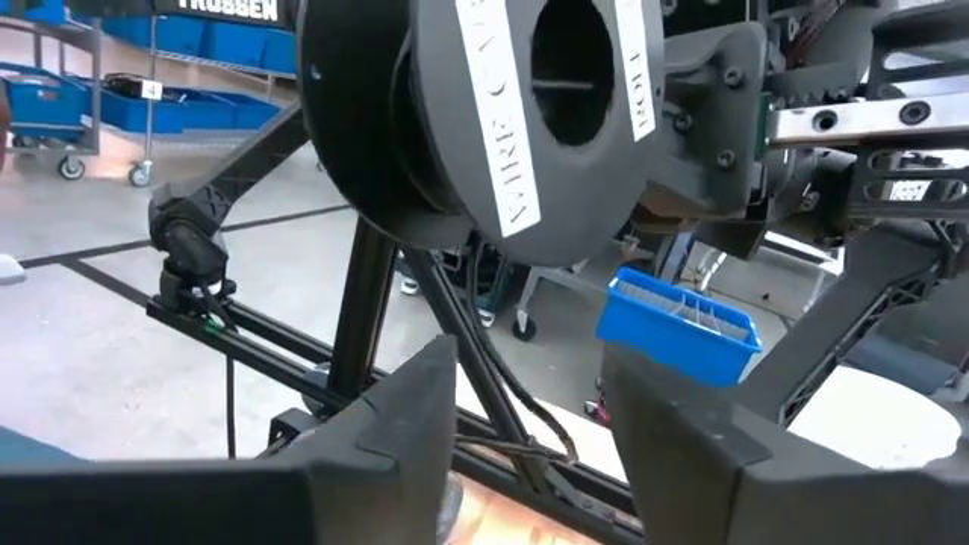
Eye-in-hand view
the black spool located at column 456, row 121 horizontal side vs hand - left
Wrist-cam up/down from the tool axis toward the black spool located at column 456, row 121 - up
